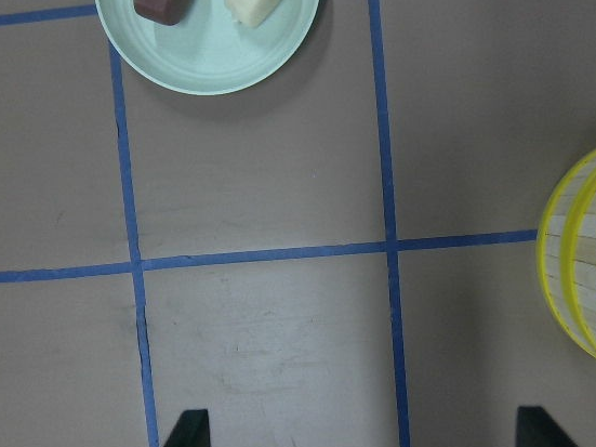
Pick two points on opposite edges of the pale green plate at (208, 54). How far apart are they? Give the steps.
True size: about 17.1 cm
Opposite edges: (108, 36), (304, 36)
Size in the image = 304 - 108 = 196 px
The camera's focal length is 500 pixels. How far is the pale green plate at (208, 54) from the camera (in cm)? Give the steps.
Distance = focal length * true size / size in the image = 500 * 17.1 / 196 = 43.6 cm
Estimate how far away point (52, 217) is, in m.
0.474
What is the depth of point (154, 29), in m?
0.455
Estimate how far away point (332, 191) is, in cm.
46.0
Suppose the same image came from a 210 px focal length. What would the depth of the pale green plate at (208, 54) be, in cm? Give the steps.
Distance = focal length * true size / size in the image = 210 * 17.1 / 196 = 18.3 cm
